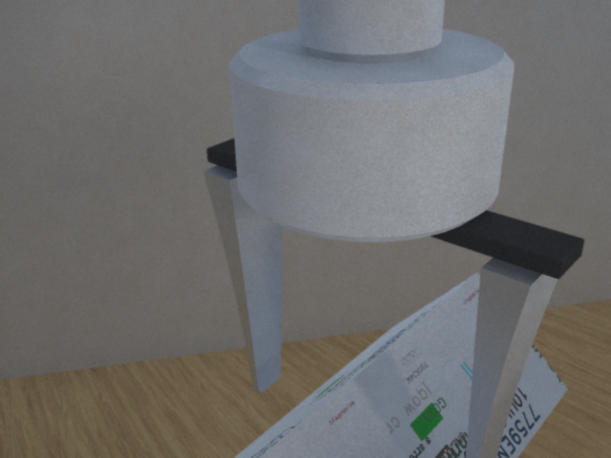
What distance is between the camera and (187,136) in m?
2.59

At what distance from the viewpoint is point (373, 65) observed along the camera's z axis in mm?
178

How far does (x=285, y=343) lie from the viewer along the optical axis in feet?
9.58

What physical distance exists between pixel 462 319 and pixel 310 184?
149 mm

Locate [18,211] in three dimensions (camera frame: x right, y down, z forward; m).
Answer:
(-1.037, -0.064, 2.416)

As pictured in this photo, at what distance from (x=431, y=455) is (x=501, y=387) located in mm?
65

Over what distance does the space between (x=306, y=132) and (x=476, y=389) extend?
9.5cm

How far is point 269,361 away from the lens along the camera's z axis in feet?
0.95

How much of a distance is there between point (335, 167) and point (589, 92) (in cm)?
346.7

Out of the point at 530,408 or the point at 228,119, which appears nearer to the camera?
the point at 530,408

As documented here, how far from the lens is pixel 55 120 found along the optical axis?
7.873 feet

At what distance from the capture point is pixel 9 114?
2339mm

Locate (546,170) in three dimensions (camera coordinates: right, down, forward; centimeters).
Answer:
(118.3, -28.8, 328.1)

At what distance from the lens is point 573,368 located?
2725 mm

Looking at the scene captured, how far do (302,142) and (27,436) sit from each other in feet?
7.38

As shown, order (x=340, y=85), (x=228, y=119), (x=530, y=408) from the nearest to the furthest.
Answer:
(x=340, y=85)
(x=530, y=408)
(x=228, y=119)

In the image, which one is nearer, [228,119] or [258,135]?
[258,135]

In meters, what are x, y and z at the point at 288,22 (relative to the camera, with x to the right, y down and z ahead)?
(-0.066, -0.818, 2.644)

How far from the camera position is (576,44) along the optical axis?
125.59 inches

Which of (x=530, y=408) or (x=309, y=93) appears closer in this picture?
(x=309, y=93)

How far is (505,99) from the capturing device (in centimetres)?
18.1

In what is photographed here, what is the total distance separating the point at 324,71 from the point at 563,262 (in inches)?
3.13

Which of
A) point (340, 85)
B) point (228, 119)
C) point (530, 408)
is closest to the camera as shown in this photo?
point (340, 85)
